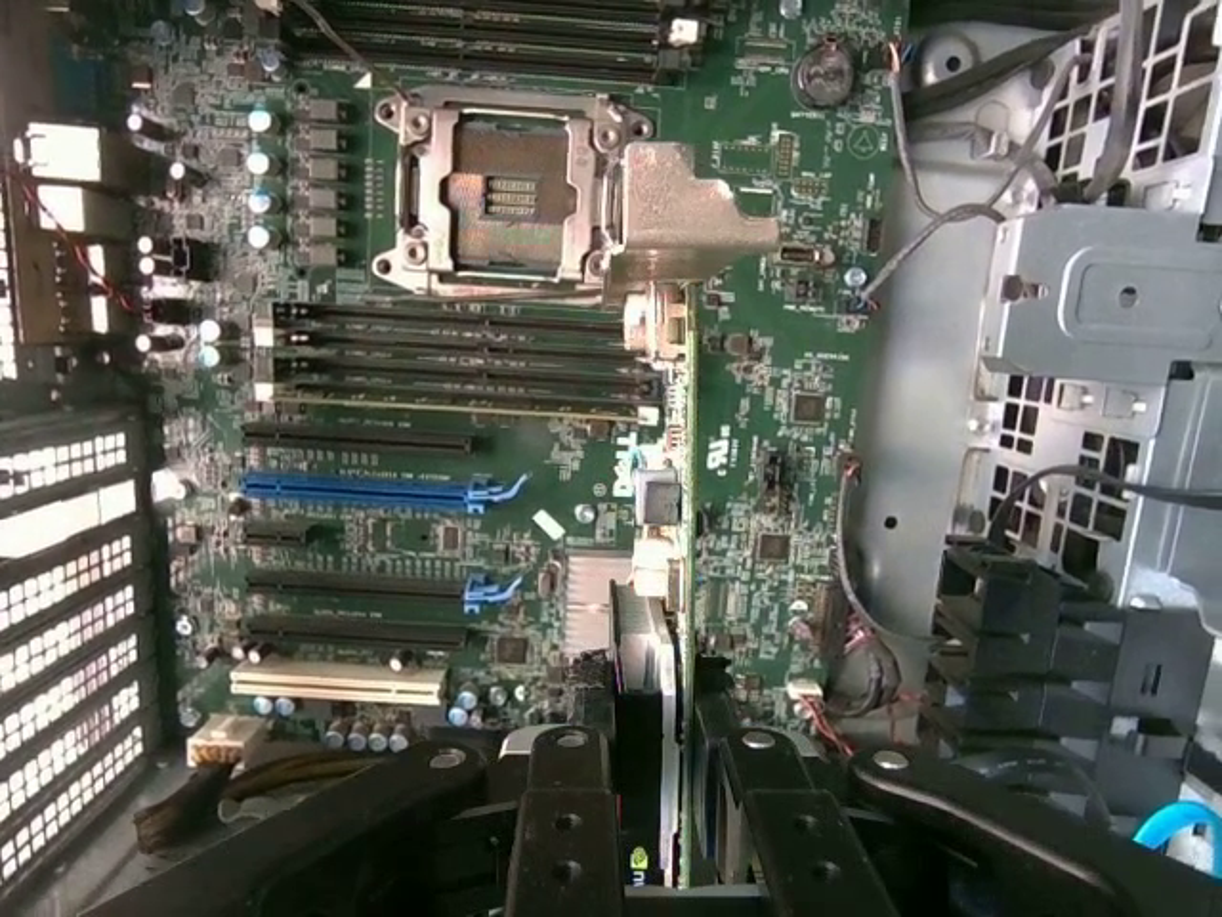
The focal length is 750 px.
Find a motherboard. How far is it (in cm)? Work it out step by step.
Location: (506, 329)
Endpoints: (151, 382), (863, 382)
Size in the image = 863 - 151 = 712 px
Physical size ≈ 28.3 cm
Depth = focal length × physical size / size in the image = 750 × 28.3 / 712 = 29.8 cm
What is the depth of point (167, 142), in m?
0.279
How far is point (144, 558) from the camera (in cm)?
30.3
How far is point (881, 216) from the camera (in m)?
0.289
